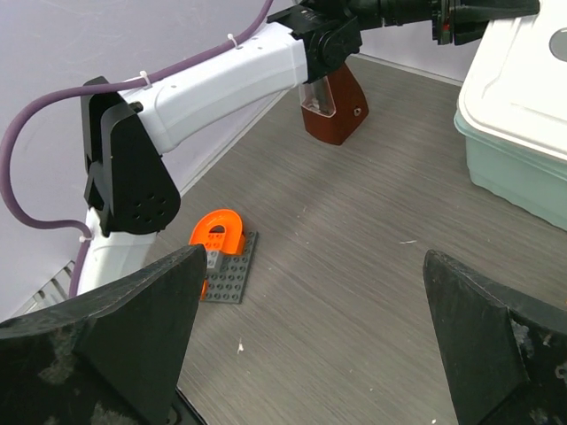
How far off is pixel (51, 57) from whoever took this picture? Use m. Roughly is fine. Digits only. 0.61
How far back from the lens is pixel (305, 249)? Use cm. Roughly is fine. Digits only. 62
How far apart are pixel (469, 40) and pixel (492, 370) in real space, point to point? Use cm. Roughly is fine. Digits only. 43
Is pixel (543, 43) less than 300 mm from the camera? nope
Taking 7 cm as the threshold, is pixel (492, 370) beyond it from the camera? yep
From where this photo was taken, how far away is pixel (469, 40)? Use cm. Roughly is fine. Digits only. 41
